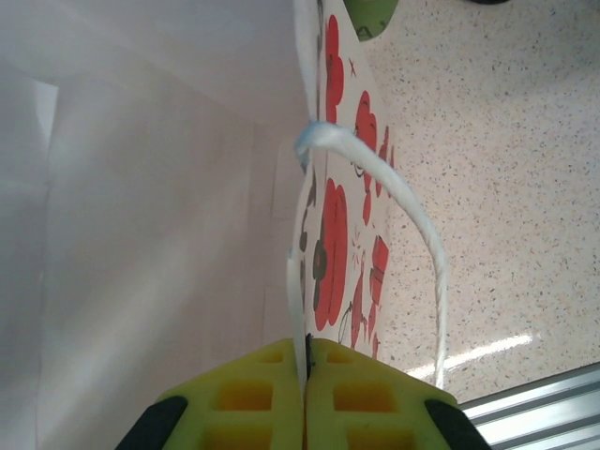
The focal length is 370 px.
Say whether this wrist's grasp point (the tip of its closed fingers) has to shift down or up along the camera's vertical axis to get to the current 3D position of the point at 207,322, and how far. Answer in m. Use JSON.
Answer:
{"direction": "down", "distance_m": 0.052}

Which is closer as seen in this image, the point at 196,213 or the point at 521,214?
the point at 196,213

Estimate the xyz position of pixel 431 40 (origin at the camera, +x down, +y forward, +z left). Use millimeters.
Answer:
(-203, 401, -146)

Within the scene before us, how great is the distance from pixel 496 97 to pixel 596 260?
19.7 cm

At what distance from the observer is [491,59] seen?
1.289ft

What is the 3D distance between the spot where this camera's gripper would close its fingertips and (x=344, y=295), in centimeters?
6.3

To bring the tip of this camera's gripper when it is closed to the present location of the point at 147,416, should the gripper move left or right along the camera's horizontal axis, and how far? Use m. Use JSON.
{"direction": "left", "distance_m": 0.026}

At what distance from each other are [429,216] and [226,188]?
0.212 m

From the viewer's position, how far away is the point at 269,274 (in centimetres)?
36.9

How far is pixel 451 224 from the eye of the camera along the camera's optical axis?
383 millimetres

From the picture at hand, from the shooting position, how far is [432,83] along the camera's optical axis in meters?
0.397

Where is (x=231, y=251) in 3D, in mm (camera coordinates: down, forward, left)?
(26, 344, 65)

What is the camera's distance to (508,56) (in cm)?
39.2

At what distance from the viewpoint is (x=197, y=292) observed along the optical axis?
12.33 inches

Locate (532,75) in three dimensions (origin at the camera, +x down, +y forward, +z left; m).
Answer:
(-0.160, 0.388, -0.250)

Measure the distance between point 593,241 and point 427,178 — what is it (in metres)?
0.178

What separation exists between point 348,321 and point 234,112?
0.789ft

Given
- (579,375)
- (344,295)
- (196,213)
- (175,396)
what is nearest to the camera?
(175,396)

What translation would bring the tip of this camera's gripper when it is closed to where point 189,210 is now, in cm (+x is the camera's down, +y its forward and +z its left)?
(-4.6, 21.8, 9.5)

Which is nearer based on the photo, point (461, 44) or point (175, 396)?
point (175, 396)

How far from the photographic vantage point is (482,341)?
14.60 inches

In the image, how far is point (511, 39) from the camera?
1.289 ft

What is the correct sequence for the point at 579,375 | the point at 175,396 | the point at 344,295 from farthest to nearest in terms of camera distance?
the point at 579,375
the point at 344,295
the point at 175,396

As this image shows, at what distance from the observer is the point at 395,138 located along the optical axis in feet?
1.296

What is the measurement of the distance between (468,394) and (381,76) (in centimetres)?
34.8

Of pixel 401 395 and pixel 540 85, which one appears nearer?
pixel 401 395

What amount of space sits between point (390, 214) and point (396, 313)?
104 millimetres
